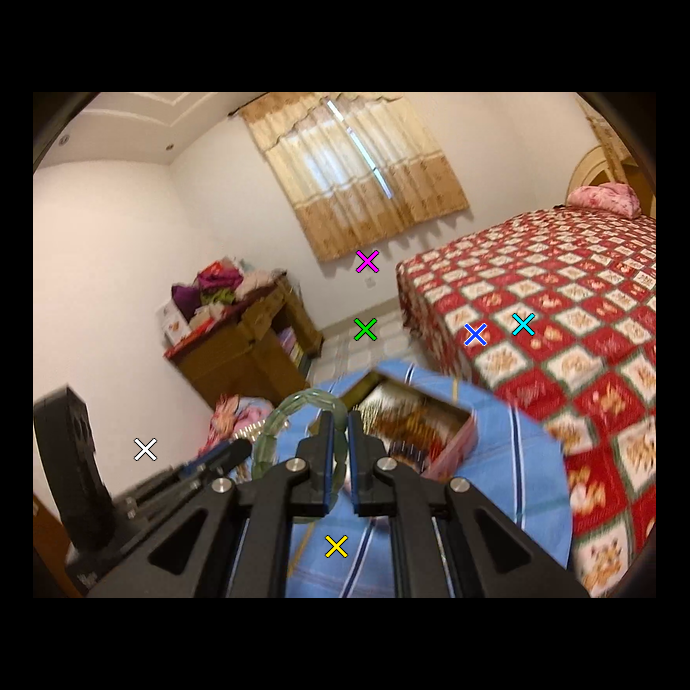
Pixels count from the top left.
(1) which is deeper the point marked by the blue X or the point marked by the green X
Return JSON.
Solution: {"estimate": "point marked by the green X"}
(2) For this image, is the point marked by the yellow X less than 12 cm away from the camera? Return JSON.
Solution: {"estimate": false}
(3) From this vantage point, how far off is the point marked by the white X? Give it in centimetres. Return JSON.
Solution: {"estimate_cm": 85.5}
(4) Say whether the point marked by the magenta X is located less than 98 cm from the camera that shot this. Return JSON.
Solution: {"estimate": false}
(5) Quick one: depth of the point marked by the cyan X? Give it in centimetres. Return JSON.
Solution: {"estimate_cm": 33.9}
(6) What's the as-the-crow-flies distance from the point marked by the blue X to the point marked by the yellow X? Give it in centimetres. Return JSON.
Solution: {"estimate_cm": 42.9}
